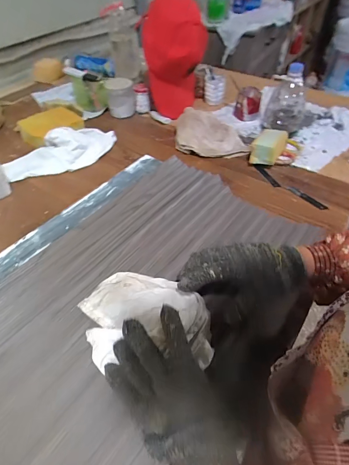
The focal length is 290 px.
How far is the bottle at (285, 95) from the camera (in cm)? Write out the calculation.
Endpoints: (301, 63), (278, 130)
Real size ≈ 18.7 cm
Size in the image = sqrt((301 - 278)^2 + (130 - 63)^2) = 71 px
Distance from the camera = focal length * real size / size in the image = 290 * 18.7 / 71 = 76.4 cm
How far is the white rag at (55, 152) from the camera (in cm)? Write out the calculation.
Endpoints: (2, 164), (115, 143)
Real size ≈ 28.5 cm
Size in the image = sqrt((115 - 2)^2 + (164 - 143)^2) = 115 px
Distance from the camera = focal length * real size / size in the image = 290 * 28.5 / 115 = 71.9 cm
